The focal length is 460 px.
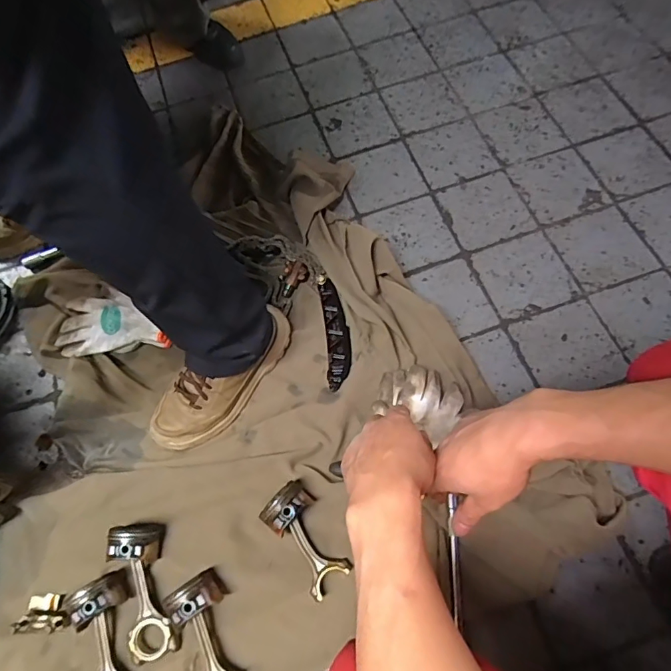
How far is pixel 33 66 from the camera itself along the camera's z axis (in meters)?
0.379

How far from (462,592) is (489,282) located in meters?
0.487

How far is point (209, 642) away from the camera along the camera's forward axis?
0.607 meters

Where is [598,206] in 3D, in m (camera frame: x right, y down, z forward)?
(0.472, -0.233, 0.834)

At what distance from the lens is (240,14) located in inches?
41.42

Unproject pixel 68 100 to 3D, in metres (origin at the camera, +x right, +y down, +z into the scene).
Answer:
(-0.233, -0.205, 0.404)

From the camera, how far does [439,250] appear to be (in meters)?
0.849

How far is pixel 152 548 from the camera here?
642mm

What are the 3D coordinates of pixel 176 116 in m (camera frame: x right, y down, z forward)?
(-0.342, -0.473, 0.999)

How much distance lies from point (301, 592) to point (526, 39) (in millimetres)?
1099

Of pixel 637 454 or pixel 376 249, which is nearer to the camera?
pixel 637 454

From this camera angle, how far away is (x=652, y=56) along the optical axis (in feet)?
2.895

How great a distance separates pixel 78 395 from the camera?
754 millimetres

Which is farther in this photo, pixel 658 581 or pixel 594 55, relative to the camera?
pixel 594 55

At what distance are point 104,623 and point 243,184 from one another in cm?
74.6

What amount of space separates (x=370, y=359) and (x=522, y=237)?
0.360 meters

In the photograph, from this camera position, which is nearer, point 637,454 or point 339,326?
point 637,454

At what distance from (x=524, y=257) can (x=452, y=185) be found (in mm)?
201

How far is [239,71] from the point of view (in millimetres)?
1022

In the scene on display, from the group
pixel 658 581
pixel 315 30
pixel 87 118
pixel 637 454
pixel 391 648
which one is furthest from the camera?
pixel 315 30

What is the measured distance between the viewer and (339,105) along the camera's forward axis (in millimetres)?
977

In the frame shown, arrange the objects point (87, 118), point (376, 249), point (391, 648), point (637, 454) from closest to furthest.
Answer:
point (391, 648) → point (637, 454) → point (87, 118) → point (376, 249)

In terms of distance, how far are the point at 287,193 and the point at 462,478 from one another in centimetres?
64.4
